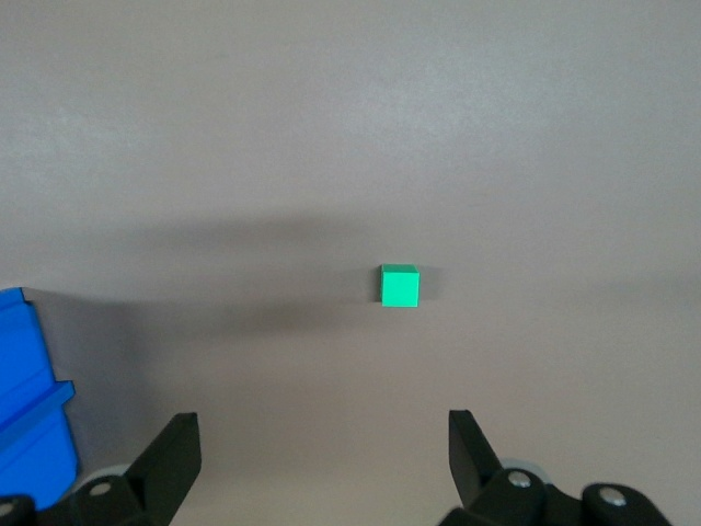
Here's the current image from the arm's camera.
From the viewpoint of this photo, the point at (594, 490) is 0.10 m away.
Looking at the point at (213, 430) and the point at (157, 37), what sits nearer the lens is the point at (157, 37).
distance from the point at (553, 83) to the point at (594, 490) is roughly 0.39 m
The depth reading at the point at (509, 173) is 0.41 m.
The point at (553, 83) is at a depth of 0.39 m.
